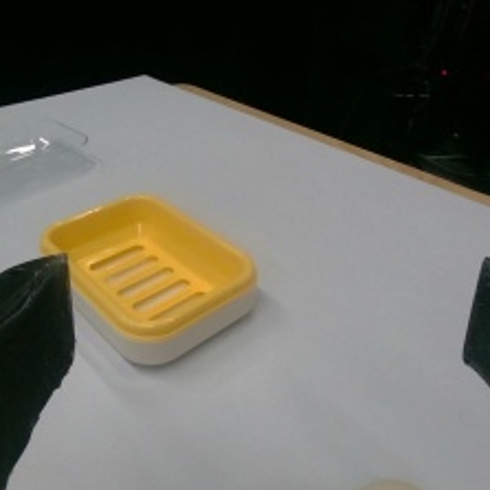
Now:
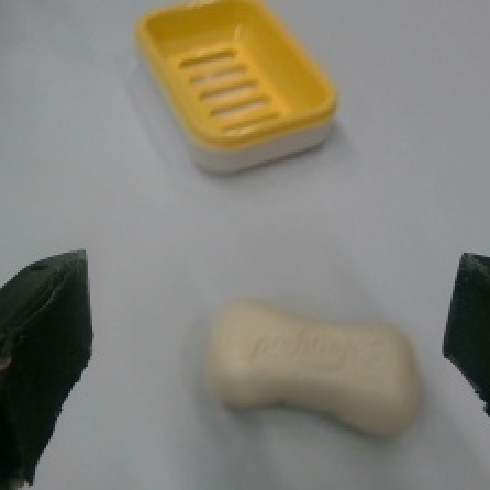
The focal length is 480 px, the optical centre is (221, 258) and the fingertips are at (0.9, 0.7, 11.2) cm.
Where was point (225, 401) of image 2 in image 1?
out of view
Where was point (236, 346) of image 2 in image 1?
out of view
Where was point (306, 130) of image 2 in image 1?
[234, 301]
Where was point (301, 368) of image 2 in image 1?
out of view
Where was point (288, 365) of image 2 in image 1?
out of view
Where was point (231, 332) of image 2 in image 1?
out of view
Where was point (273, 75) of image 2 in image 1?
[186, 260]
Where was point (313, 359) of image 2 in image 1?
out of view
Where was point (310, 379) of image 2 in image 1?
out of view
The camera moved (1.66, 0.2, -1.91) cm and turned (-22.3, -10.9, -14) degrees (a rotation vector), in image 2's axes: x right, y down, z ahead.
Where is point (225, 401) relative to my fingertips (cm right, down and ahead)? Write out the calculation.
Match in image 1: out of view, so can't triangulate
Depth by eye ≈ 20.7 cm
Right of the camera = (x − centre x) × depth ÷ focal length = (225 − 221) × 20.7 ÷ 480 = 0.2 cm
Down from the camera = (y − centre y) × depth ÷ focal length = (401 − 258) × 20.7 ÷ 480 = 6.2 cm
From the fingertips = (right, down, depth) − fingertips = (0.2, 6.2, 20.7) − (0.9, 0.7, 11.2) = (-0.7, 5.5, 9.5) cm
Between the fingers? no
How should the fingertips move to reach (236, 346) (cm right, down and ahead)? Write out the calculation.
Match in image 1: out of view, so can't triangulate
Depth by eye ≈ 20.5 cm
Right of the camera = (x − centre x) × depth ÷ focal length = (236 − 221) × 20.5 ÷ 480 = 0.6 cm
Down from the camera = (y − centre y) × depth ÷ focal length = (346 − 258) × 20.5 ÷ 480 = 3.8 cm
From the fingertips = (right, down, depth) − fingertips = (0.6, 3.8, 20.5) − (0.9, 0.7, 11.2) = (-0.3, 3.1, 9.3) cm
Between the fingers? no
